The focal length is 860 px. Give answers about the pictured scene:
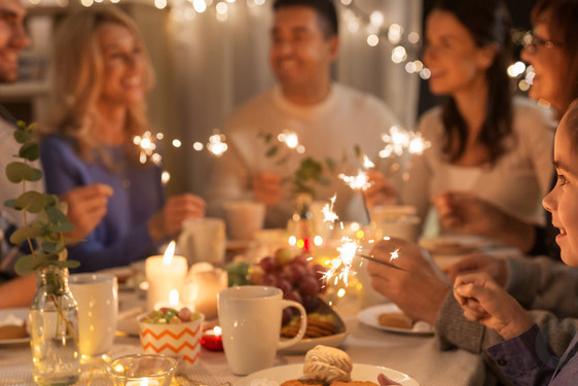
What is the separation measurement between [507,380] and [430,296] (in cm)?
21

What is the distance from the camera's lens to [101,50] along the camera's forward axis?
10.0ft

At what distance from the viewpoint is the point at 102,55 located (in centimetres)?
306

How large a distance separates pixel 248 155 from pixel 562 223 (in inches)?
97.2

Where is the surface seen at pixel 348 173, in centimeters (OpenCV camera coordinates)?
(22, -7, 329)

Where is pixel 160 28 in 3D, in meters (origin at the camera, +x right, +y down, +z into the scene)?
(-0.63, -0.81, 4.32)

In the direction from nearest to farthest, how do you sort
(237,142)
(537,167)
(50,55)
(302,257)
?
(302,257) → (537,167) → (237,142) → (50,55)

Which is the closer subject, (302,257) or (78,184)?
(302,257)

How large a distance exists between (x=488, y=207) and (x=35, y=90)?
8.49 feet

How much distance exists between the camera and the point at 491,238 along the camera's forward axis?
2696 millimetres

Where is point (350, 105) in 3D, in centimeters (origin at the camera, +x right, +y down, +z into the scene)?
(26, -37, 370)

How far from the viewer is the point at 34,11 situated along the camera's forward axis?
13.7 feet

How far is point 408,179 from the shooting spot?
10.6ft

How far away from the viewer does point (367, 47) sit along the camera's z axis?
412cm

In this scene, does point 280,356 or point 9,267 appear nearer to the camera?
point 280,356

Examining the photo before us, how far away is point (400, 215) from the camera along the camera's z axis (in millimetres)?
2527

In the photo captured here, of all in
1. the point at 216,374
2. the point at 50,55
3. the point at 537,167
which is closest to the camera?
the point at 216,374

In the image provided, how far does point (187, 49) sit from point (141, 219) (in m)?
1.44

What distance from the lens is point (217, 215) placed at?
9.82ft

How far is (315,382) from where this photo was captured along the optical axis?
1.25m

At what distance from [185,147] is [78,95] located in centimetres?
156

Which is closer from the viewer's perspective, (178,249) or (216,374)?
(216,374)

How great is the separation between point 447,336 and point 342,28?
280 cm
